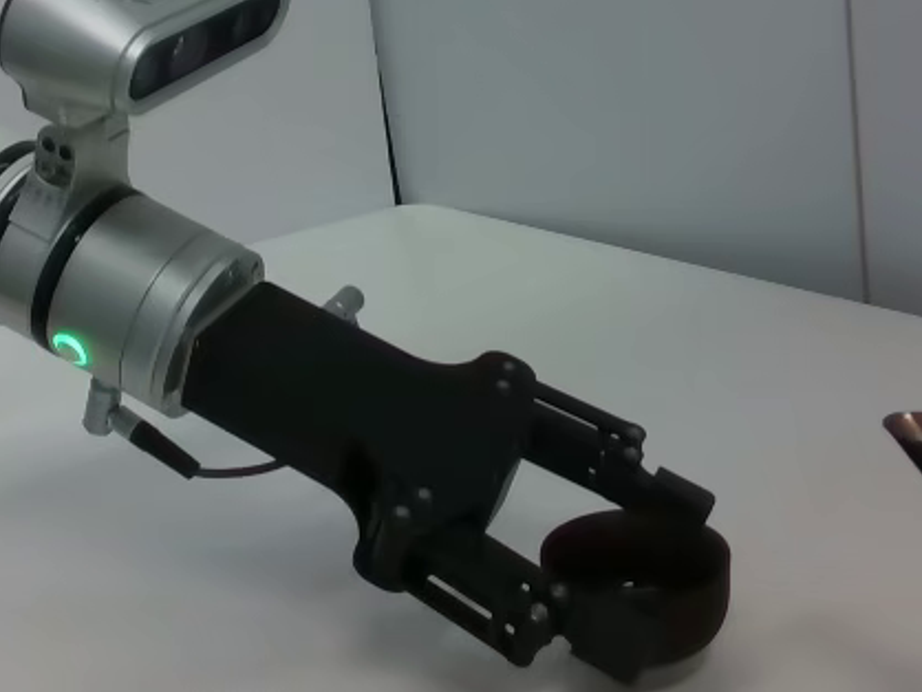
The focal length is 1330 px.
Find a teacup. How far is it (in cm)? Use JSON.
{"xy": [649, 600], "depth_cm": 35.8}
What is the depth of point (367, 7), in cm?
96.1
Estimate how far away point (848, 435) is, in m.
0.51
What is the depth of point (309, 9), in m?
0.94
